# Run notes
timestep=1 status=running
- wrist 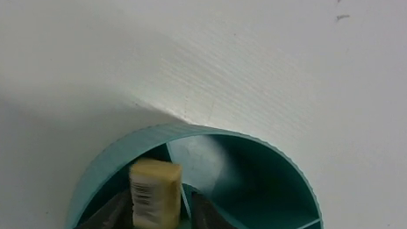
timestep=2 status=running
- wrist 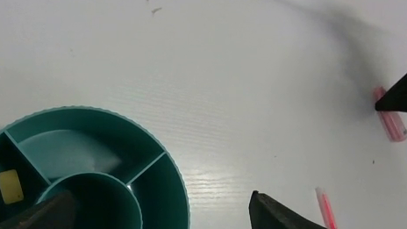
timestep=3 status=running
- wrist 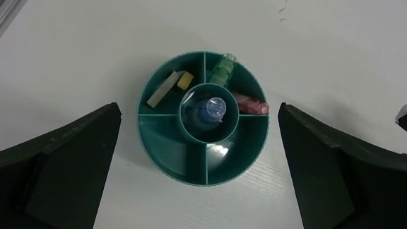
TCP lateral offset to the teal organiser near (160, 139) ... left 62 mm
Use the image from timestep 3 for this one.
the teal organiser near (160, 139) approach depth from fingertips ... 95 mm
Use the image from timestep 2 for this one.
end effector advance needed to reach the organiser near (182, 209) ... 52 mm
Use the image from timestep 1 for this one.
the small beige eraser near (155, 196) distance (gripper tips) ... 9 mm
